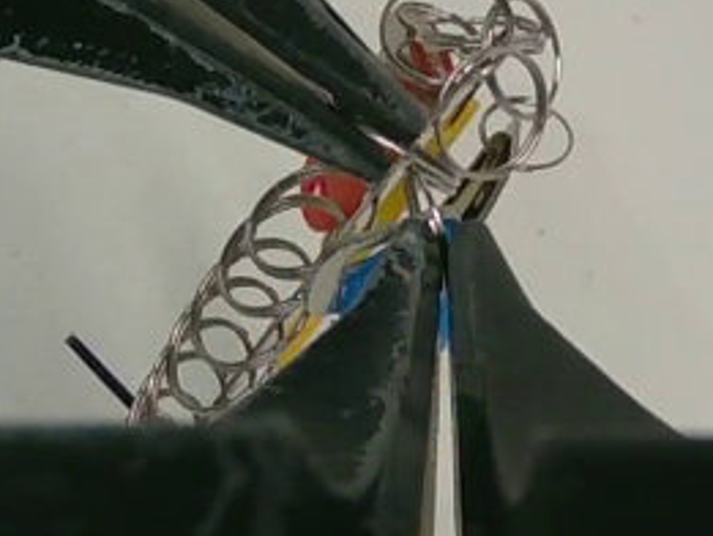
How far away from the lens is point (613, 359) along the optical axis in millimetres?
445

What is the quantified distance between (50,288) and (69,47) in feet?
0.88

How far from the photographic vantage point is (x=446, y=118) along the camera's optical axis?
0.516ft

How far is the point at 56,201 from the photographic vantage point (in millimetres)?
391

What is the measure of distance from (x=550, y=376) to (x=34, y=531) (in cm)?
6.3

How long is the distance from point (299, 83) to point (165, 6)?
24mm

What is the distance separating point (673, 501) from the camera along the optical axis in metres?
0.03

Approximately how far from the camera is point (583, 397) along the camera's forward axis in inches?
3.41

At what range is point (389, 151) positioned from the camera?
0.509 ft

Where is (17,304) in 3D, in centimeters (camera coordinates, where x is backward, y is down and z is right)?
(-36.9, 1.1, -11.1)

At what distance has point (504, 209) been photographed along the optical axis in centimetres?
46.2

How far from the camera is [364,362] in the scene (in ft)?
0.31

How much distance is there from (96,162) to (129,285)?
2.02 inches

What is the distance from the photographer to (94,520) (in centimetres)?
3.4

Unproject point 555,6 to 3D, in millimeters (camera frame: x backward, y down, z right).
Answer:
(-540, -136, 105)

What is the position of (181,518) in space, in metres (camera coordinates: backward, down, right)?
(-0.034, 0.007, -0.005)
